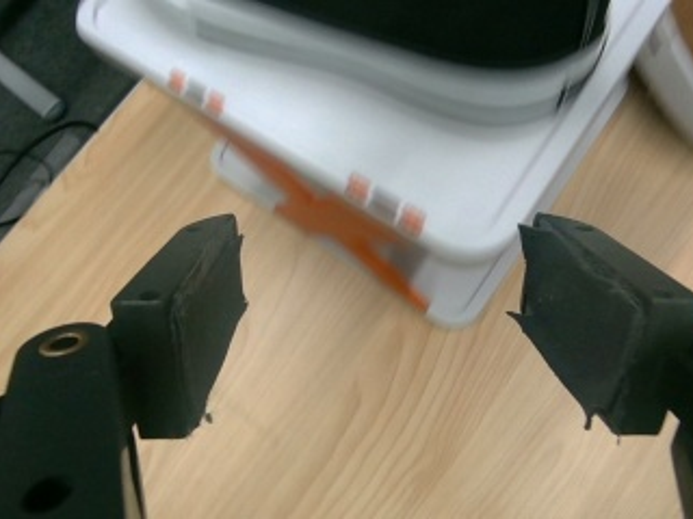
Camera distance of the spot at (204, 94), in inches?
Roughly 8.8 in.

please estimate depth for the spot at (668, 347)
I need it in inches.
Roughly 2.8 in.

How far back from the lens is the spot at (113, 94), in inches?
Roughly 54.7 in.

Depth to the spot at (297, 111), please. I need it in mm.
Roughly 212 mm.

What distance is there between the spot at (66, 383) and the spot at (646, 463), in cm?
Roughly 33.8 cm.

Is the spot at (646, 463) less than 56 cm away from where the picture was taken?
Yes.

